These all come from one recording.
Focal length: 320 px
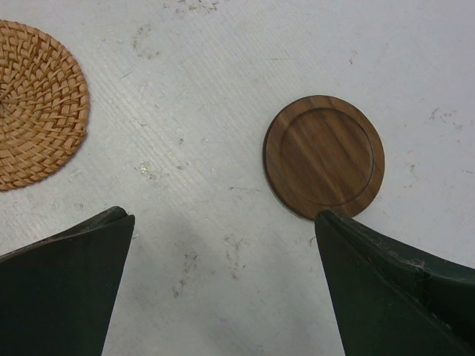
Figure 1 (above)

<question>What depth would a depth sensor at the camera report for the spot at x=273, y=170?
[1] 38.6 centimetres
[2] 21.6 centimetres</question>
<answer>2</answer>
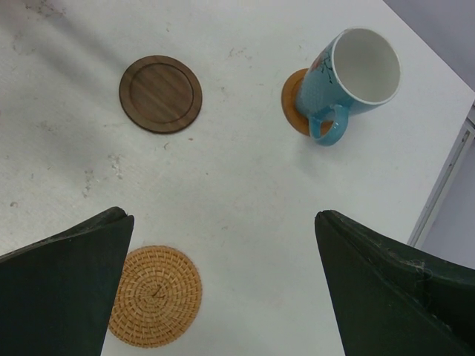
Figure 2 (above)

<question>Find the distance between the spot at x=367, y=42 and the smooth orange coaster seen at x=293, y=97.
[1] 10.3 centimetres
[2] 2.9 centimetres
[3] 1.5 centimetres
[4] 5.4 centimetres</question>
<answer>1</answer>
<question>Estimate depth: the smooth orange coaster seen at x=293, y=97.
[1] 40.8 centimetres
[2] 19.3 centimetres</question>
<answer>1</answer>
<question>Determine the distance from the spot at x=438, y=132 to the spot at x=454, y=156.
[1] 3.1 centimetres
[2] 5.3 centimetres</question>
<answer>2</answer>
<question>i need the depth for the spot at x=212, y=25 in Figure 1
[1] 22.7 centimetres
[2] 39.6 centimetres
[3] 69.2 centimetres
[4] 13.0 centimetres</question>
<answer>1</answer>
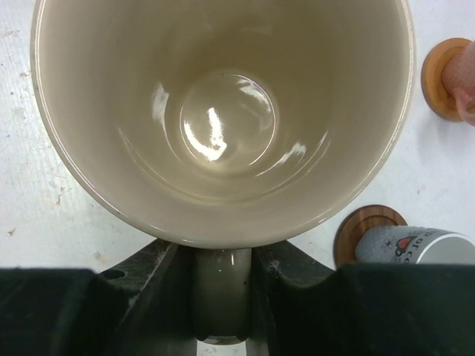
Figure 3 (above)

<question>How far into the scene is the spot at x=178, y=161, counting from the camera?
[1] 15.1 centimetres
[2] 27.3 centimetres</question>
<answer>1</answer>
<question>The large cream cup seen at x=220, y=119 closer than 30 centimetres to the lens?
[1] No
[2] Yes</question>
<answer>2</answer>
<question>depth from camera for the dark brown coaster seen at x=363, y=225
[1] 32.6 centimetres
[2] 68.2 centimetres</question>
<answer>1</answer>
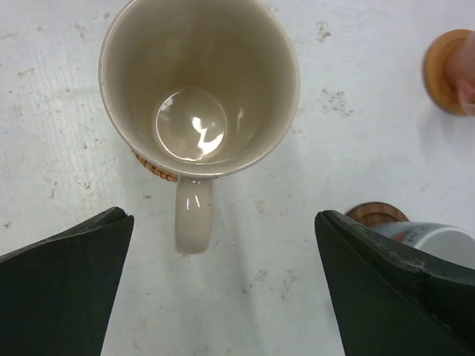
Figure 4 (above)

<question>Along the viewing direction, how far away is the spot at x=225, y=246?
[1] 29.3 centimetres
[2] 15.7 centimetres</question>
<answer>1</answer>
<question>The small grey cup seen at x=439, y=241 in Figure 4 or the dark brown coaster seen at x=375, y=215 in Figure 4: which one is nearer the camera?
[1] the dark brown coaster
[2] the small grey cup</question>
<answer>2</answer>
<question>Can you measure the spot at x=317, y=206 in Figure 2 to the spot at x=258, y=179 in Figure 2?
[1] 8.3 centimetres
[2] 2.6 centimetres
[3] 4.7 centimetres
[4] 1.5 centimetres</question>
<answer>1</answer>
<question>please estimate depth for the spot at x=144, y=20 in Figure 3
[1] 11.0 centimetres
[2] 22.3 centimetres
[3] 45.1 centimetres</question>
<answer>1</answer>
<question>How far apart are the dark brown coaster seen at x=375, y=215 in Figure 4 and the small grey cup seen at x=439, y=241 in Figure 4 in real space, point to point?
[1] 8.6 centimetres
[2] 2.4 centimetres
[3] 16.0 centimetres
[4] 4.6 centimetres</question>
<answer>1</answer>
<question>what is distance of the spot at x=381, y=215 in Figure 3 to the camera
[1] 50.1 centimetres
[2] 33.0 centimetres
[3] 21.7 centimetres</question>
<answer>2</answer>
